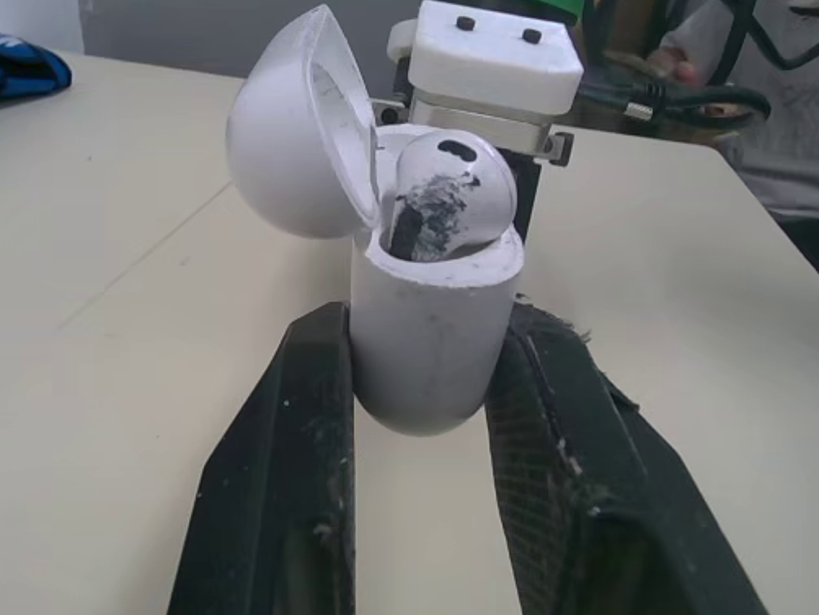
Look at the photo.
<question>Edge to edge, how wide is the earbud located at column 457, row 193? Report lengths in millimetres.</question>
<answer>14 mm</answer>
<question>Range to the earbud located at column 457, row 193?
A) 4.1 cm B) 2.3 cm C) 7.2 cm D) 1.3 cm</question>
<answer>C</answer>
